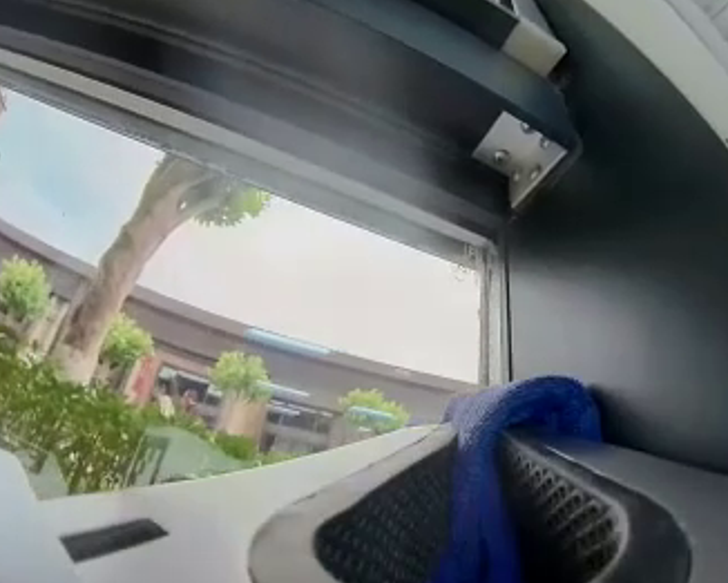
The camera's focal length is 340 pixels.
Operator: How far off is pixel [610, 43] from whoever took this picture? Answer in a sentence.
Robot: Pixel [610, 43] is at a depth of 11.2 cm.
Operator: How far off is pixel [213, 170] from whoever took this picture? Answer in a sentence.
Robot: Pixel [213, 170] is at a depth of 18.4 cm.
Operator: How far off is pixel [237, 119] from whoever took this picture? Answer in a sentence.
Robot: Pixel [237, 119] is at a depth of 15.6 cm.
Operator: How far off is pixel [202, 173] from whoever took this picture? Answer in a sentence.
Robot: Pixel [202, 173] is at a depth of 18.5 cm.
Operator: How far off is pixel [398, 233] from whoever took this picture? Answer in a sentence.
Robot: Pixel [398, 233] is at a depth of 19.0 cm.
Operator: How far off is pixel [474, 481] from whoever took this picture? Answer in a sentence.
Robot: Pixel [474, 481] is at a depth of 9.6 cm.
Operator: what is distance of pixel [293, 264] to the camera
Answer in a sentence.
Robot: The distance from the camera to pixel [293, 264] comes out to 18.0 cm.
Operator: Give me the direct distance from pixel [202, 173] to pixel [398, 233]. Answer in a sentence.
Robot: The segment joining pixel [202, 173] and pixel [398, 233] has a length of 11.5 cm.
